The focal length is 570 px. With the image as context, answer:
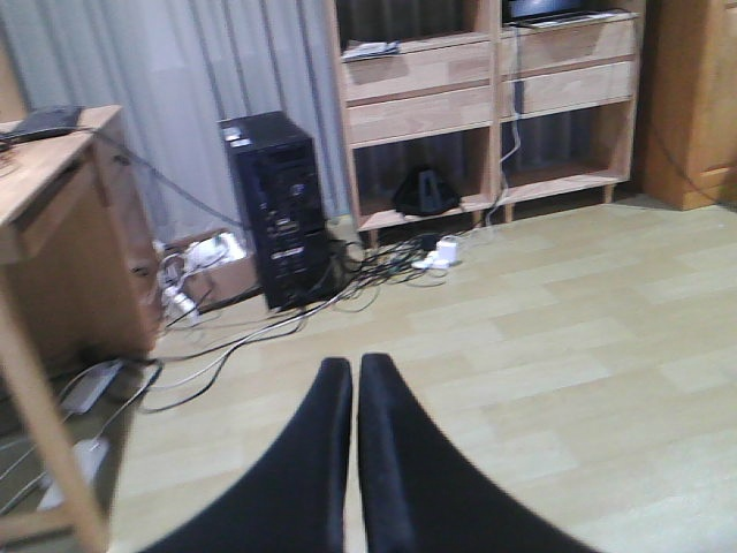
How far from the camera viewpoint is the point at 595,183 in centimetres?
242.0

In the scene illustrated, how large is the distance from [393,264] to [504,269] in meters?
0.416

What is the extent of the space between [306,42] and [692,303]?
170.2 centimetres

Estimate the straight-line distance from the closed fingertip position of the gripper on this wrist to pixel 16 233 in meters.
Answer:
1.125

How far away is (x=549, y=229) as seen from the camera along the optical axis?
2.316m

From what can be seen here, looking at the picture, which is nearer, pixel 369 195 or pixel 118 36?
pixel 118 36

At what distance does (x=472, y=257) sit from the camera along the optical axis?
2.188 m

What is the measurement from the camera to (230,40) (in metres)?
2.285

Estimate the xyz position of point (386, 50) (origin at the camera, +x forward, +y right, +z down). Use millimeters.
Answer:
(2003, 113, -710)

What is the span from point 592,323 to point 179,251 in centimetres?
147.1

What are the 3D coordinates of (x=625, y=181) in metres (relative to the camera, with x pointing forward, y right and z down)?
(2.423, 1.149, -0.300)

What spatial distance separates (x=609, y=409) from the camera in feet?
4.541

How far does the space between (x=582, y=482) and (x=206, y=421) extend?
3.048 feet

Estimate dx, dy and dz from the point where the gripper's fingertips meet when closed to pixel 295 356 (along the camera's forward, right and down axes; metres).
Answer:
(1.619, -0.180, 0.289)

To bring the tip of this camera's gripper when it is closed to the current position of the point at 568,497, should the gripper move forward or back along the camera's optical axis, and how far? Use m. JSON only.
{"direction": "forward", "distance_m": 1.056}

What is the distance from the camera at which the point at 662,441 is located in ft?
4.190

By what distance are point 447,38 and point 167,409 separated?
1.573 meters

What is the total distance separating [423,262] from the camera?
2159mm

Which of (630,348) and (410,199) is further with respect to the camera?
(410,199)

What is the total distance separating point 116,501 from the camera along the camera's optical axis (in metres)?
1.318

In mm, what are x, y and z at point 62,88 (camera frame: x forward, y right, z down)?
(2254, -1143, -645)

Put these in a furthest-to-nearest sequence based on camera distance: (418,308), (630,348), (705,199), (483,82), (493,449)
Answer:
1. (705,199)
2. (483,82)
3. (418,308)
4. (630,348)
5. (493,449)

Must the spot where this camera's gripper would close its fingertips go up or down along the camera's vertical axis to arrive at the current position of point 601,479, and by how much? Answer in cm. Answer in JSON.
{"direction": "down", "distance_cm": 44.8}

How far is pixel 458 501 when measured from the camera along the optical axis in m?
0.067

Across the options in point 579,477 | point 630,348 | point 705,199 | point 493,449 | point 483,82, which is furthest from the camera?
point 705,199

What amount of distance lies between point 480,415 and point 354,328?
0.550m
